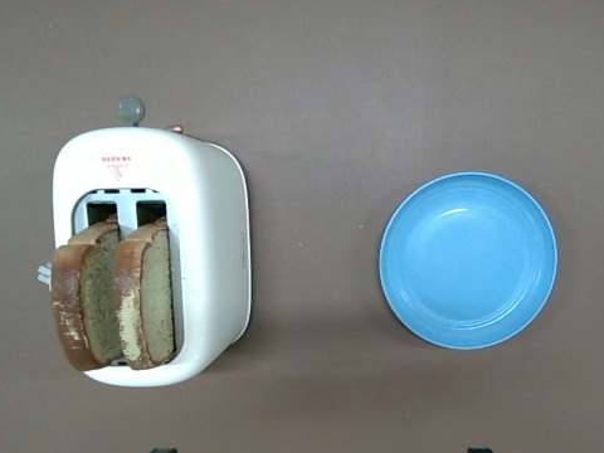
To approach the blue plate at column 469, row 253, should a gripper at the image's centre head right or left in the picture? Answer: right
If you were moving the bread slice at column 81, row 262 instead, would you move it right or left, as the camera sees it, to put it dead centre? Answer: right
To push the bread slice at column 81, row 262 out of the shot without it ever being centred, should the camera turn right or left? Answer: right
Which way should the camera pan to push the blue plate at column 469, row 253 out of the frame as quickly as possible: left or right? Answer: left
